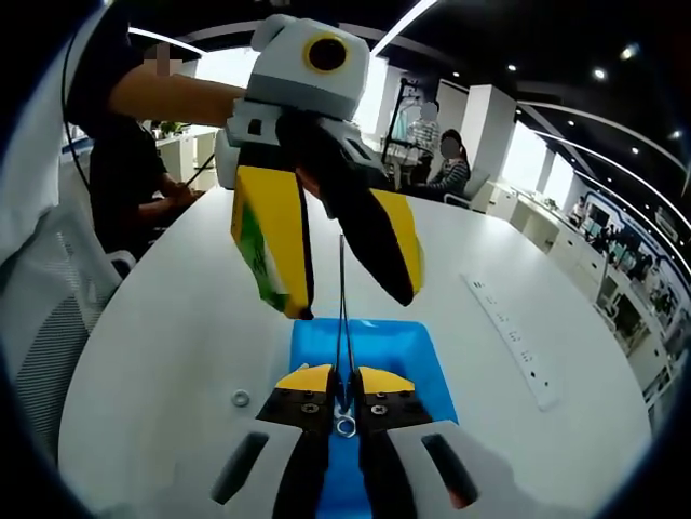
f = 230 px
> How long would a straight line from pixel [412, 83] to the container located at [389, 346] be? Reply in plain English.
Around 78.5 in.
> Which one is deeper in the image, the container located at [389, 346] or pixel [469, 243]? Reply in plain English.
Farther: pixel [469, 243]
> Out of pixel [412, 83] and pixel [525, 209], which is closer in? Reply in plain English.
It's pixel [412, 83].
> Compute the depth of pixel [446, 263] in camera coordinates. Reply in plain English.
16.4 in from the camera.
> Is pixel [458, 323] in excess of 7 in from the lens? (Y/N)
Y
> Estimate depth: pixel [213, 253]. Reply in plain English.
Roughly 12.3 in.
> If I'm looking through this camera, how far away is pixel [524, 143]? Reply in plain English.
Its depth is about 131.5 in.
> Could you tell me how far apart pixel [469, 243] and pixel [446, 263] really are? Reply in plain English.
That's roughly 6.5 in.
